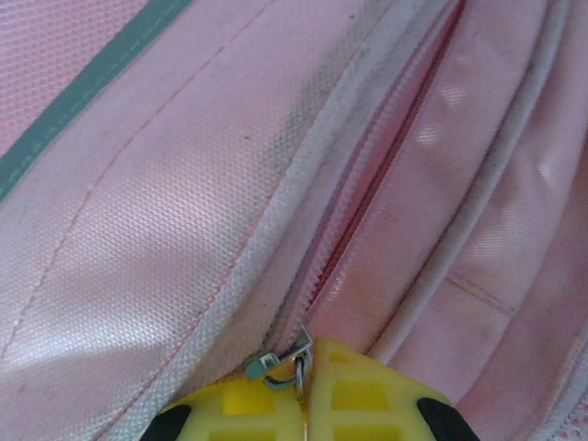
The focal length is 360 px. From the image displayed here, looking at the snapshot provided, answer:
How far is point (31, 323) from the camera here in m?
0.076

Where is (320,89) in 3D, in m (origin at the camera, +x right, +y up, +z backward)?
(0.005, 0.028, -0.076)

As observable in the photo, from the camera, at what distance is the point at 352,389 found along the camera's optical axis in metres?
0.071

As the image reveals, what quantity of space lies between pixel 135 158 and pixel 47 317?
39 mm

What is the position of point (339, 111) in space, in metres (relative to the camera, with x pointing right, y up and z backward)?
(0.009, 0.023, -0.074)

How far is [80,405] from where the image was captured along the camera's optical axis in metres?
0.071

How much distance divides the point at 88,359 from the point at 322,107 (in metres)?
0.071

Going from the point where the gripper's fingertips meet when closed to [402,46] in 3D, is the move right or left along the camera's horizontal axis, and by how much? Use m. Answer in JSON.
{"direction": "right", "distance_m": 0.021}

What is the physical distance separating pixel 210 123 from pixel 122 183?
0.077 ft

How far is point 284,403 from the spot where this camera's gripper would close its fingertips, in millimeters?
30

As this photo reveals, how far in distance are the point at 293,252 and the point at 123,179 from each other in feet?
0.134

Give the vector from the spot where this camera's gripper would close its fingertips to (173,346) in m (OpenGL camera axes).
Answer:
(-0.026, 0.012, 0.023)

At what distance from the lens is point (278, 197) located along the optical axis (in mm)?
73

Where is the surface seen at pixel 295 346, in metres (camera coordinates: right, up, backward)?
(0.000, -0.027, -0.076)

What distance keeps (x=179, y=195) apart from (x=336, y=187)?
0.110ft

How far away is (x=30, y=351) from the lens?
0.074m

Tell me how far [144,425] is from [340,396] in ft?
0.122

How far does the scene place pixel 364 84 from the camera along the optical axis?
2.98 inches

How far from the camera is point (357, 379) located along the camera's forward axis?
2.80 inches

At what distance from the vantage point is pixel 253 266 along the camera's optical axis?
0.234 feet

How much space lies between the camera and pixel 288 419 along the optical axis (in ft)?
0.192
